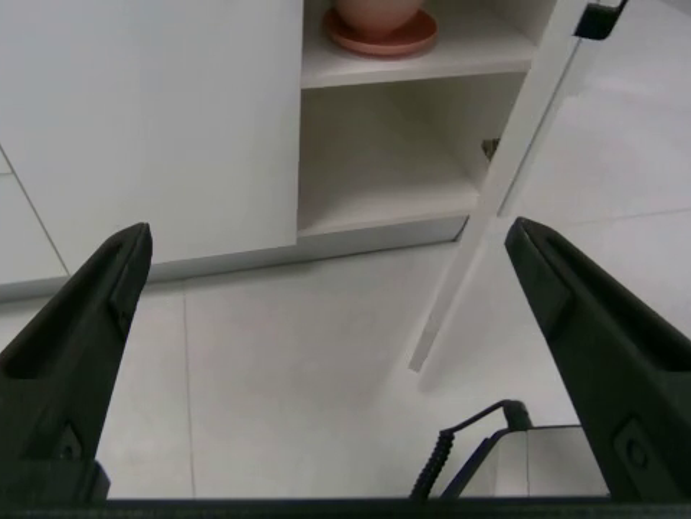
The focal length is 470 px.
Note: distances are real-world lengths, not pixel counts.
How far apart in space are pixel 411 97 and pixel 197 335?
0.726 m

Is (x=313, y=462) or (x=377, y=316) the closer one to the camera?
(x=313, y=462)

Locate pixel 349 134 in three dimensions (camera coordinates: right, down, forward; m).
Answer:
(0.005, -0.265, 1.028)

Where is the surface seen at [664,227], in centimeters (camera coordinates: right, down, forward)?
(72.4, -7.3, 116.1)

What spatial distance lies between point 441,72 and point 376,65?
0.312 feet

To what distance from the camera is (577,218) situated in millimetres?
1150

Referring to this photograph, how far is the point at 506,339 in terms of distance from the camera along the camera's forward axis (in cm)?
88.4

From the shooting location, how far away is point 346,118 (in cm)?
106.1

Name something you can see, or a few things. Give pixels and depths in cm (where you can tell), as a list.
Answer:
- pink plate (385, 41): 69.4 cm
- pink bowl (376, 12)

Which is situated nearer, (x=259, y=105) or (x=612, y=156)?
(x=259, y=105)

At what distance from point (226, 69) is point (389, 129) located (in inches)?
20.67

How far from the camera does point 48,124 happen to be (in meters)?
0.567

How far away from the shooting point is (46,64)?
519mm

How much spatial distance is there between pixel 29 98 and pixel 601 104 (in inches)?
59.38

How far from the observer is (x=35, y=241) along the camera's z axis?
2.241ft

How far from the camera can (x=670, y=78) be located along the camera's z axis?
1.641m

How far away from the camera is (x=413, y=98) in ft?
3.704

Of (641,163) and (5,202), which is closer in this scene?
(5,202)
